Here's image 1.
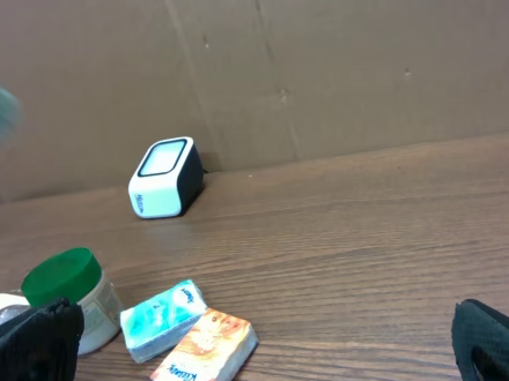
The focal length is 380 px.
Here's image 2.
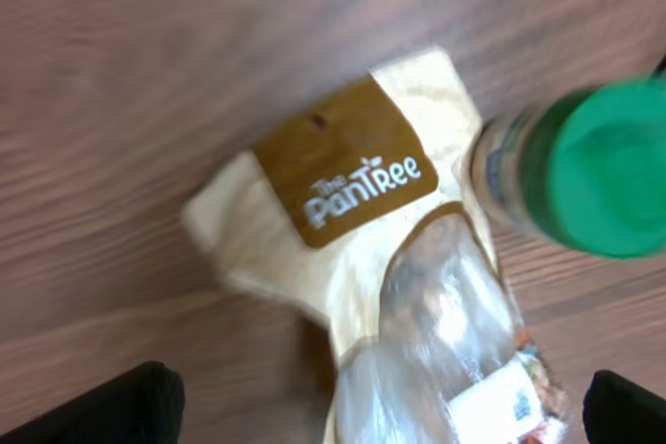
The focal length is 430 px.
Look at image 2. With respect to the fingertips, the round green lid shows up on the right side of the frame.
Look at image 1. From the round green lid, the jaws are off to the right as seen in the photo.
